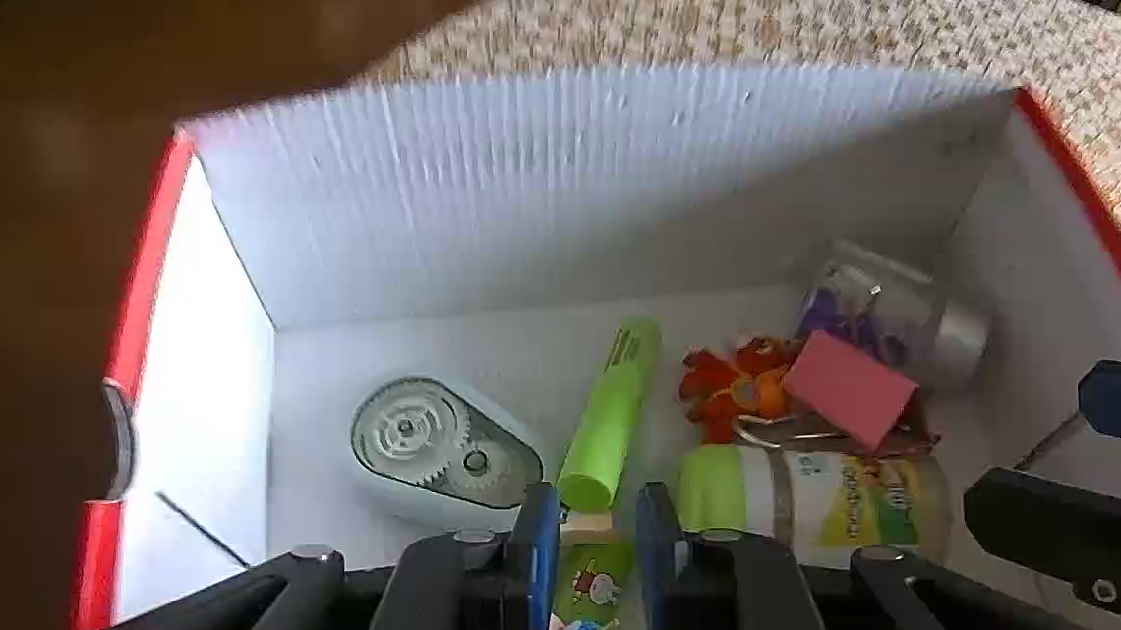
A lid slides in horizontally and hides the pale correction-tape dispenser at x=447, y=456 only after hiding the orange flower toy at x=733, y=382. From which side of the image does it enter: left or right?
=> right
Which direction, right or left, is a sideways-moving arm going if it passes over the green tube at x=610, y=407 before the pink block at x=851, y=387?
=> right
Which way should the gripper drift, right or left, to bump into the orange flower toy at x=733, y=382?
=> right
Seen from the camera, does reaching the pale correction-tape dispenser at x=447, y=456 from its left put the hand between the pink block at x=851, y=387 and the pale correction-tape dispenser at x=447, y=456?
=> no
